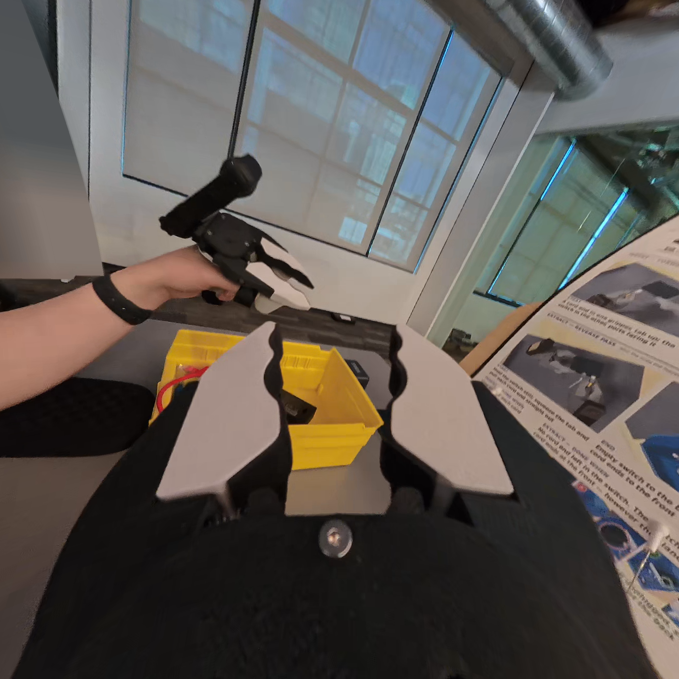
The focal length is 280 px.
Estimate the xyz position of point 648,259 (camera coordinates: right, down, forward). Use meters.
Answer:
(0.376, -0.097, 0.347)

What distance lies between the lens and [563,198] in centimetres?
384.7

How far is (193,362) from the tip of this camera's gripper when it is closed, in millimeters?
413

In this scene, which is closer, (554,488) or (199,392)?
(554,488)

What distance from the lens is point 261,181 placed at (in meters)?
2.561

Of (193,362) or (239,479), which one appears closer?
(239,479)

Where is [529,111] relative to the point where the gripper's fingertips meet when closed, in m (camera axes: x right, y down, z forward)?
(1.828, -2.180, 2.588)

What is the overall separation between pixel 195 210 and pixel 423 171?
3366 mm

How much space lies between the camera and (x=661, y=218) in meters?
4.707

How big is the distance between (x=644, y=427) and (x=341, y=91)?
3.111 m

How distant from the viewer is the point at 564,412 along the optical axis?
12.35 inches

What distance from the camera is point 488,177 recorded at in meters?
3.042

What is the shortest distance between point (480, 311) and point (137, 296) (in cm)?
460.4

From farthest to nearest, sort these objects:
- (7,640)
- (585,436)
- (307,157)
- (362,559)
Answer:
1. (307,157)
2. (585,436)
3. (7,640)
4. (362,559)

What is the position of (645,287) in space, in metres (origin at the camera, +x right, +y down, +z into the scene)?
(0.350, -0.059, 0.325)

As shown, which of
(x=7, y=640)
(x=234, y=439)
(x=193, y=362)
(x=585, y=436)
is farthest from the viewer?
(x=193, y=362)

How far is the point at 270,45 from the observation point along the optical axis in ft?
7.070

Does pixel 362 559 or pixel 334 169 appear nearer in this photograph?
pixel 362 559

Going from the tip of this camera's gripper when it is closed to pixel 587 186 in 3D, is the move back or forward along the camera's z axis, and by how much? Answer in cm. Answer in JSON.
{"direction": "forward", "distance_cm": 372.6}

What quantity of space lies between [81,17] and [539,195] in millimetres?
4616

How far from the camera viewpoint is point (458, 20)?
2.398m

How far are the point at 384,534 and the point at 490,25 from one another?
3.929 metres

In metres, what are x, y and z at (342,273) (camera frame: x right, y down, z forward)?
(0.034, -0.740, 3.214)

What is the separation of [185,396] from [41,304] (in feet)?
1.234

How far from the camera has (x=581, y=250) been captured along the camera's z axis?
448.3cm

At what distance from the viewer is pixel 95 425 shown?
13.85 inches

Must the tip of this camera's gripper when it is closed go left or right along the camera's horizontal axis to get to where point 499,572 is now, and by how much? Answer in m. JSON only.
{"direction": "right", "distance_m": 0.027}
